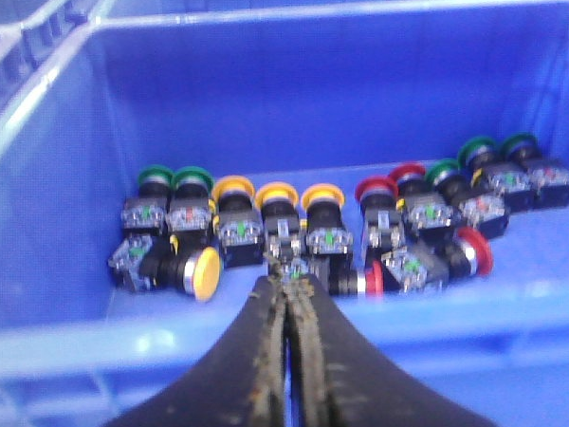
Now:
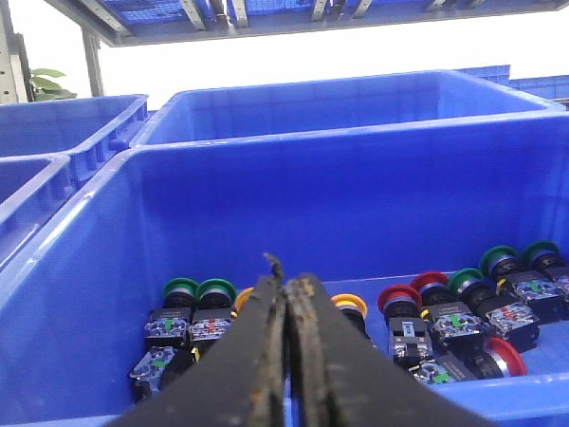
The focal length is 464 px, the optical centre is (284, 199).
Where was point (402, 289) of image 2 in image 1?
[380, 181]
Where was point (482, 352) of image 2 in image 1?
[451, 242]
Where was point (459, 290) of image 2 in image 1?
[435, 182]
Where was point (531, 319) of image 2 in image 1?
[502, 210]
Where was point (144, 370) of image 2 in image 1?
[123, 258]
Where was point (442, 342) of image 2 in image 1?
[414, 232]
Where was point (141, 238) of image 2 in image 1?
[110, 124]
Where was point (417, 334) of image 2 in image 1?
[392, 225]
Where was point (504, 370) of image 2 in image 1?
[472, 258]
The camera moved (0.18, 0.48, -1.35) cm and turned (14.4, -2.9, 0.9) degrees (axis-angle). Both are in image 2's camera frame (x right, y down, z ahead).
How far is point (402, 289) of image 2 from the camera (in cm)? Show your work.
In image 1: (380, 181)
Lens distortion: small
With the camera's turn undone = (380, 181) rotated by (-14.4, 2.9, -0.9) degrees = (408, 298)
Shift in y = 298 - 289 = 9 px, too small to triangulate
Depth by eye ~ 40.6 cm
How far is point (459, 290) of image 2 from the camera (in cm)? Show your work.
In image 1: (435, 182)
Lens distortion: small
With the camera's turn undone = (435, 182) rotated by (-14.4, 2.9, -0.9) degrees = (466, 298)
Shift in y = 298 - 290 = 8 px, too small to triangulate
Depth by eye ~ 41.6 cm
